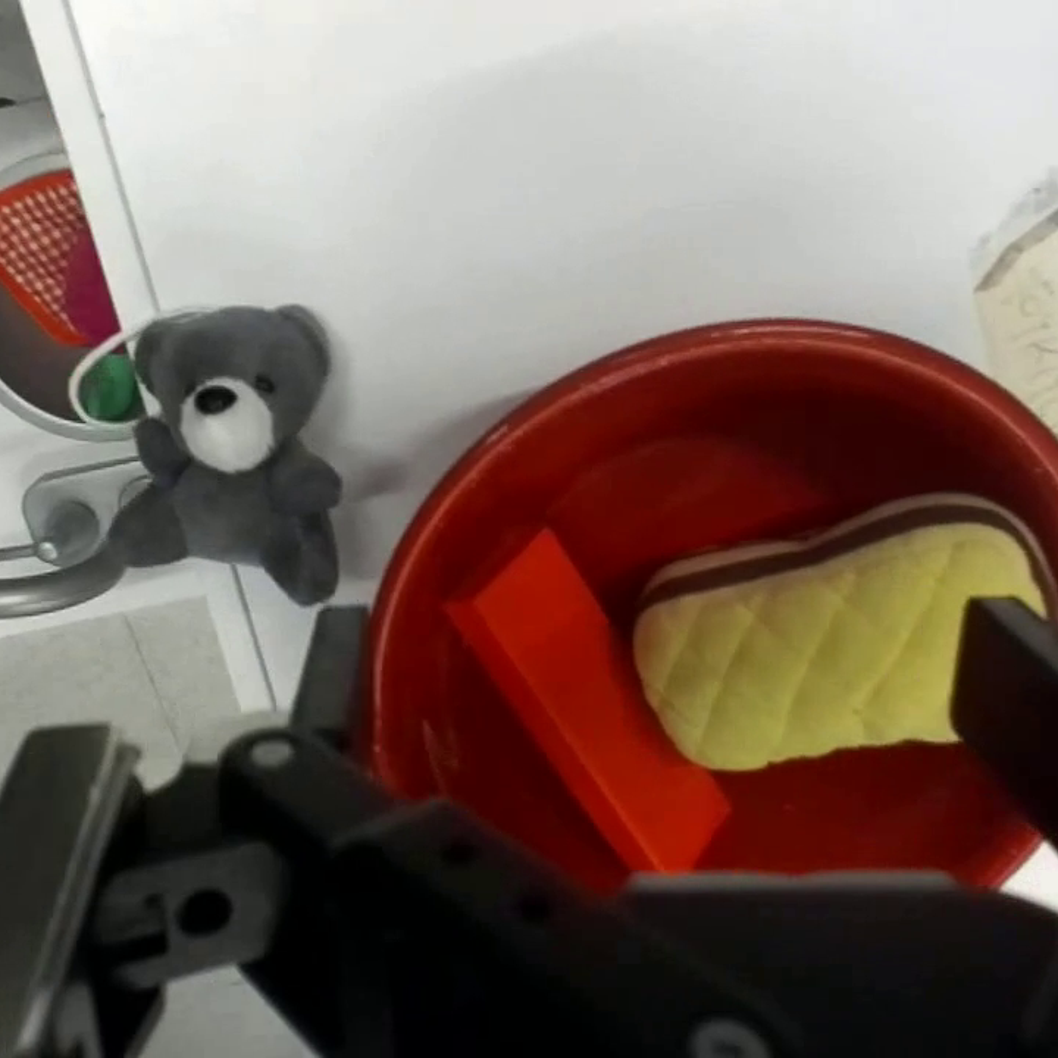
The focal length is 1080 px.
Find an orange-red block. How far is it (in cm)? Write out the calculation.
Position in the image: (588, 704)
Endpoints: (541, 749), (636, 687)
Span in the image = sqrt((636 - 541)^2 + (749 - 687)^2) = 113 px
True span: about 2.7 cm
Depth = focal length * true span / span in the image = 1080 * 2.7 / 113 = 25.8 cm
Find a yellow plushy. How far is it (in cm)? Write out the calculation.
Position in the image: (830, 647)
Endpoints: (643, 698), (1056, 585)
Span in the image = sqrt((1056 - 643)^2 + (698 - 585)^2) = 428 px
True span: about 8.8 cm
Depth = focal length * true span / span in the image = 1080 * 8.8 / 428 = 22.2 cm
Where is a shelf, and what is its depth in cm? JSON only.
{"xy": [653, 163], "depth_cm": 24.3}
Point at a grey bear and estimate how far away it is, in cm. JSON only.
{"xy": [232, 441], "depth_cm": 21.8}
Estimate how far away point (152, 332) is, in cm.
24.0
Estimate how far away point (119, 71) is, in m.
0.234
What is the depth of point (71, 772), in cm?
10.7
